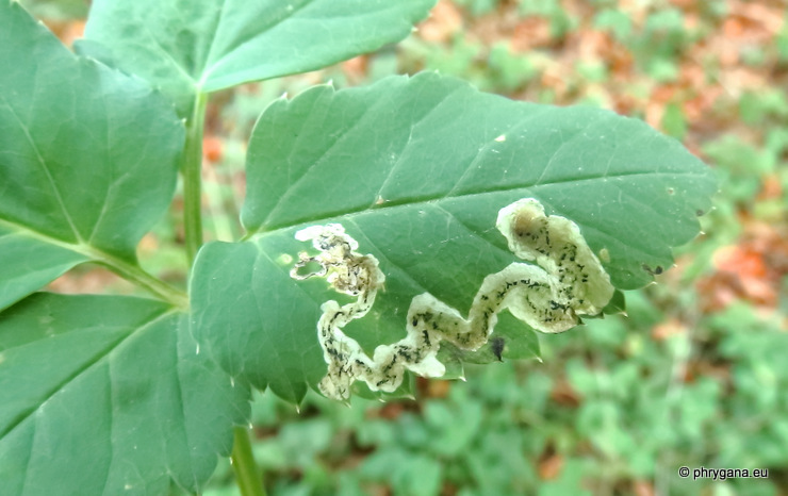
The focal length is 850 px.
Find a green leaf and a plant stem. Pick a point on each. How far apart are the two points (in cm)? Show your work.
Green leaf: pixel (425, 210), depth ≈ 9.2 cm
Plant stem: pixel (194, 178), depth ≈ 10.2 cm
Difference in the image plane ≈ 2.8 cm
Depth difference = 10.2 - 9.2 = 1.0 cm
Straight-line distance = √(difference in the image plane² + depth difference²) = √(2.8² + 1.0²) = 3.0 cm
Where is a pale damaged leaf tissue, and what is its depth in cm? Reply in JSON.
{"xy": [434, 319], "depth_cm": 9.1}
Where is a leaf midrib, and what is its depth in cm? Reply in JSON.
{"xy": [454, 197], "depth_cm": 9.2}
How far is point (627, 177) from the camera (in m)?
0.092
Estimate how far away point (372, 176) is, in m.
0.094
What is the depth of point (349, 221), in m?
0.093
